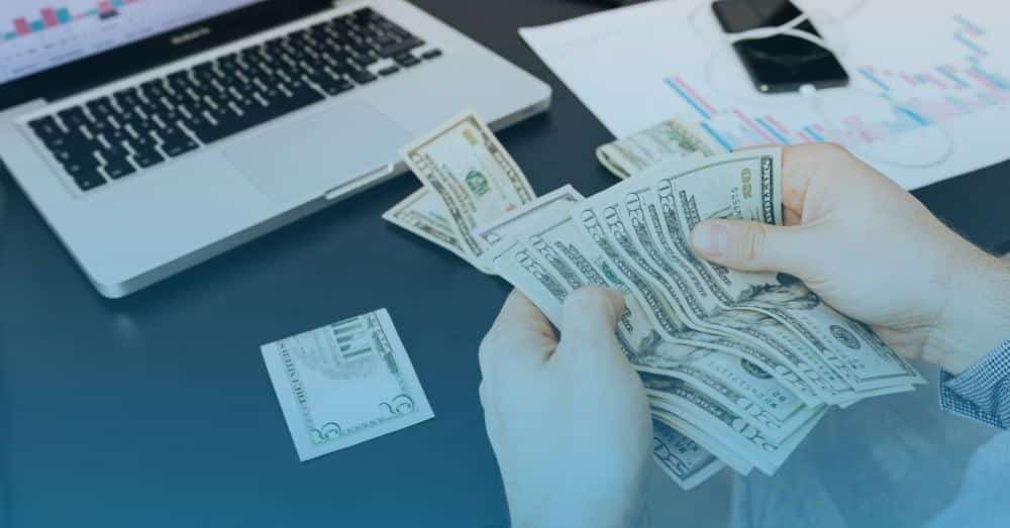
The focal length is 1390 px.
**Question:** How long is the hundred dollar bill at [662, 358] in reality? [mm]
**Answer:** about 151mm

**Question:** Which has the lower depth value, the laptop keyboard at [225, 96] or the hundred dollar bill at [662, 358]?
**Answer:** the hundred dollar bill

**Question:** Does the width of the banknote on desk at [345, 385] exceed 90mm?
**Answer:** no

